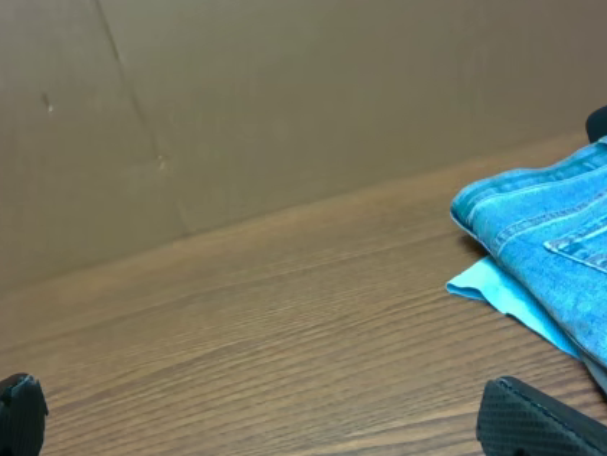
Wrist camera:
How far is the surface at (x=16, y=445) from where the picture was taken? approximately 81 millimeters
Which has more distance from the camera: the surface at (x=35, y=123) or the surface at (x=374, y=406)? the surface at (x=35, y=123)
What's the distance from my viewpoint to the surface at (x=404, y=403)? approximately 310 millimeters
